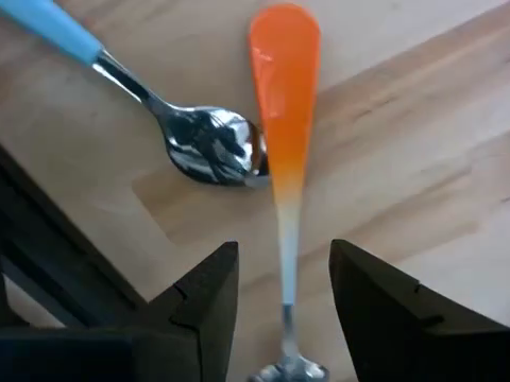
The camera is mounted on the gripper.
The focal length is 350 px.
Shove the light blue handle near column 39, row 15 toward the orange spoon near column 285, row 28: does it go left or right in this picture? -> right
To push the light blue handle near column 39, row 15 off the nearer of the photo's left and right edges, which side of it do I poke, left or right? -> right
